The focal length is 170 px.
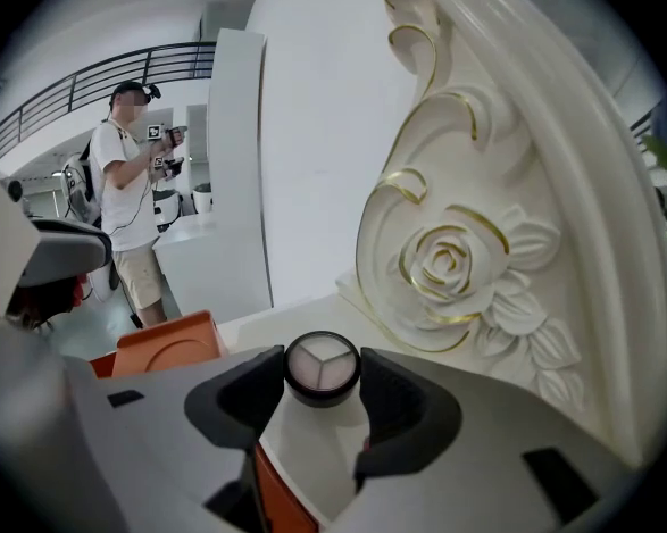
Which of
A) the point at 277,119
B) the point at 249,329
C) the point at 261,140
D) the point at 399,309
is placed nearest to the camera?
the point at 399,309

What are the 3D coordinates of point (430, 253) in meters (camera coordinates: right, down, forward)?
(0.058, -0.007, 0.096)

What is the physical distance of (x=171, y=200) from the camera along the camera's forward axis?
1406 mm

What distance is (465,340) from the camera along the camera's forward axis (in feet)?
0.312

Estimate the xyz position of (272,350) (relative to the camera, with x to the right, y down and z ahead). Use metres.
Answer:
(-0.035, 0.049, 0.090)

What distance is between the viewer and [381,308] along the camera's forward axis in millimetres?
151

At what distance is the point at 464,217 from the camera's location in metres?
0.082

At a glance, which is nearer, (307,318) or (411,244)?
(411,244)

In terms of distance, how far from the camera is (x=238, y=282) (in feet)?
3.166

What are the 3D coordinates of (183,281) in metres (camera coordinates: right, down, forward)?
(-0.814, 0.083, 0.744)

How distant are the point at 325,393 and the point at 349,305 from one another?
4.63 inches

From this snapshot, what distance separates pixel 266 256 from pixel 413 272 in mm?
1022

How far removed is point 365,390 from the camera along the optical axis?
3.46 inches

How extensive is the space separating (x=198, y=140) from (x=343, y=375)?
345.0 centimetres

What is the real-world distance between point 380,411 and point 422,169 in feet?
0.474

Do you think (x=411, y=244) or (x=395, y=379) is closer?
(x=395, y=379)

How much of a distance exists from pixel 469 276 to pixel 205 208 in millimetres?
2301

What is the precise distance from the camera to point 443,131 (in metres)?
0.078

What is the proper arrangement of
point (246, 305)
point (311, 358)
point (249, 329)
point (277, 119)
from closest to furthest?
point (311, 358)
point (249, 329)
point (277, 119)
point (246, 305)

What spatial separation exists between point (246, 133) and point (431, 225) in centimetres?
98.7

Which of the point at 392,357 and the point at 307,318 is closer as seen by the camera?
the point at 392,357

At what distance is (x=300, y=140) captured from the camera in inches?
14.75

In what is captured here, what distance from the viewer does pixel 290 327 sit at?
0.565 ft
